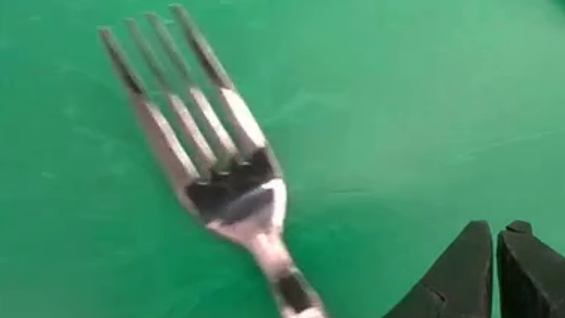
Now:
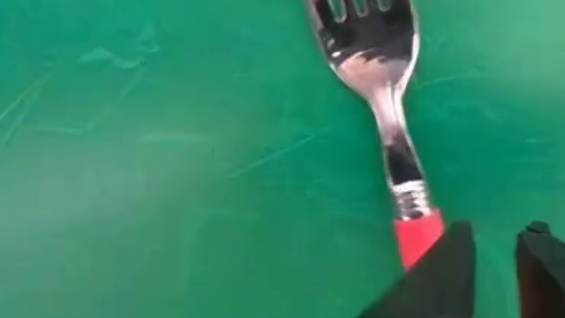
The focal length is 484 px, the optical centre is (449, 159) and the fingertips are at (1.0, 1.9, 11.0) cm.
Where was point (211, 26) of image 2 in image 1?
[66, 221]
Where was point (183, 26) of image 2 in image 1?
[33, 229]
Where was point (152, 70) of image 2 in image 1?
out of view
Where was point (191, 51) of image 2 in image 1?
[45, 252]
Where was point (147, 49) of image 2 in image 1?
out of view
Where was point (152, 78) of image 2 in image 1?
[1, 287]
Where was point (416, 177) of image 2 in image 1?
[312, 303]
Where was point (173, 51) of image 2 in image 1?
[22, 256]
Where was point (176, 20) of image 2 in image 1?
[23, 225]
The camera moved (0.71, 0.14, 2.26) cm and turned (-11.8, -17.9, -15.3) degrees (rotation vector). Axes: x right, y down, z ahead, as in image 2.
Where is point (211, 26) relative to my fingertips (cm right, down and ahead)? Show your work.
Same point in image 1: (66, 221)
Lens distortion: small
With the camera's turn undone = (66, 221) rotated by (11.8, 17.9, 15.3) degrees = (274, 50)
Shift in x = 274 - 211 = 63 px
Pixels from centre = 274 - 449 = -175 px
Depth = (focal length · move right - pixels from centre · move ahead) / shift = (484 · 0.71 - (-175) · 2.26) / 63 = (343.64 - (-395.5)) / 63 = 739.14 / 63 = 11.7 cm
Right of the camera = (x - centre x) · depth / focal length = (211 - 449) · 11.7 / 484 = -5.8 cm
Down from the camera = (y - centre y) · depth / focal length = (26 - 159) · 11.7 / 484 = -3.2 cm
From the fingertips = (right, down, depth) - fingertips = (-5.8, -3.2, 11.7) - (1.0, 1.9, 11.0) = (-6.8, -5.1, 0.7) cm
Between the fingers? no
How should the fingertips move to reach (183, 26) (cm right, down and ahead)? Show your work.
Same point in image 1: (33, 229)
Lens distortion: small
With the camera's turn undone = (33, 229) rotated by (11.8, 17.9, 15.3) degrees = (251, 50)
Shift in x = 251 - 183 = 68 px
Pixels from centre = 251 - 449 = -198 px
Depth = (focal length · move right - pixels from centre · move ahead) / shift = (484 · 0.71 - (-198) · 2.26) / 68 = (343.64 - (-447.48)) / 68 = 791.12 / 68 = 11.6 cm
Right of the camera = (x - centre x) · depth / focal length = (183 - 449) · 11.6 / 484 = -6.4 cm
Down from the camera = (y - centre y) · depth / focal length = (26 - 159) · 11.6 / 484 = -3.2 cm
From the fingertips = (right, down, depth) - fingertips = (-6.4, -3.2, 11.6) - (1.0, 1.9, 11.0) = (-7.4, -5.1, 0.6) cm
Between the fingers? no
